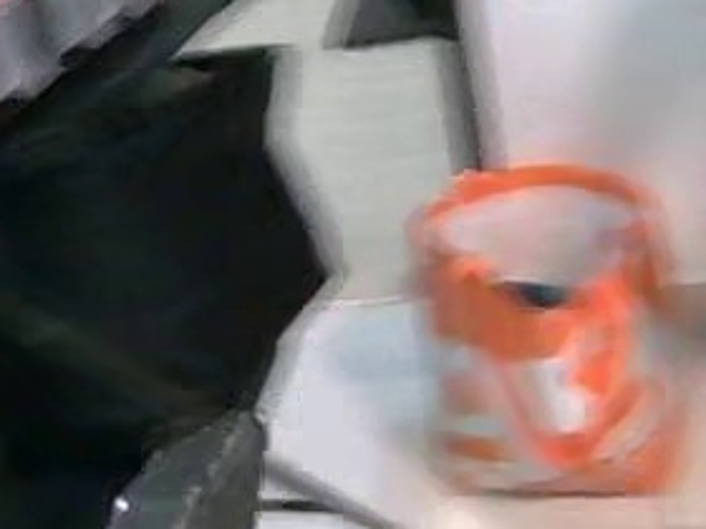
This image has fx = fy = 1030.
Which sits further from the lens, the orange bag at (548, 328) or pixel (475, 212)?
pixel (475, 212)
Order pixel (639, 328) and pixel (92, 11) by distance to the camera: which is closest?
pixel (92, 11)
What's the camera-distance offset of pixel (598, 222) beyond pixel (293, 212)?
19.1 cm
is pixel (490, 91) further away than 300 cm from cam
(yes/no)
no
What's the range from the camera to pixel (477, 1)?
108.8 cm
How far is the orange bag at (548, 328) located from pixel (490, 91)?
28.8 cm
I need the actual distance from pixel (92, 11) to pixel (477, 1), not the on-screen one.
40.7 cm
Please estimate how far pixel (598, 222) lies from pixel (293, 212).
39.5 cm
